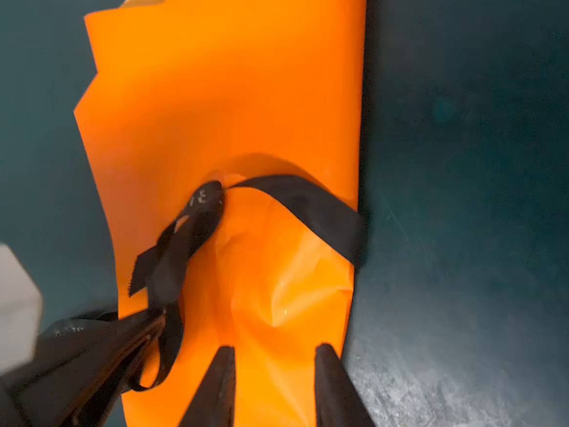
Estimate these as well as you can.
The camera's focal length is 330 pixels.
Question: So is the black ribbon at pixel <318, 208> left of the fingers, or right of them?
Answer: right

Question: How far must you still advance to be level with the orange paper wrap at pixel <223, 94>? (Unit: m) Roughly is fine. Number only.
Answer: 0.17

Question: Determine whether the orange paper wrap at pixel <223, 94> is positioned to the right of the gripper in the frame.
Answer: no

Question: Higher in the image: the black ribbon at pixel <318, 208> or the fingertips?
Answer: the black ribbon at pixel <318, 208>

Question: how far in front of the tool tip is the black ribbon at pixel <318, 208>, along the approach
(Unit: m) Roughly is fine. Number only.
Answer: 0.12

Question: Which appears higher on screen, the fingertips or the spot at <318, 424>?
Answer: the fingertips

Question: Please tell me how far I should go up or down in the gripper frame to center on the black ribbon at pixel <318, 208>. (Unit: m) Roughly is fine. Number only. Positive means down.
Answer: 0.02

